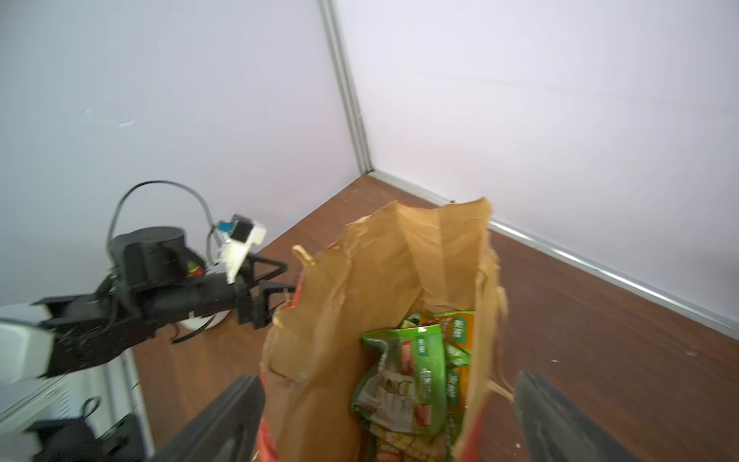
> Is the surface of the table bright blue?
No, it's brown.
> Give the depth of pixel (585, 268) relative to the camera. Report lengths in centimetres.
Judging by eye, pixel (585, 268) is 51.0 centimetres from the camera.
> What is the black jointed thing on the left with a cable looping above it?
It is a robot arm with a gripper.
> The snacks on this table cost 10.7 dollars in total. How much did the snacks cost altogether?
10.7 dollars
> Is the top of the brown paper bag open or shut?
Open
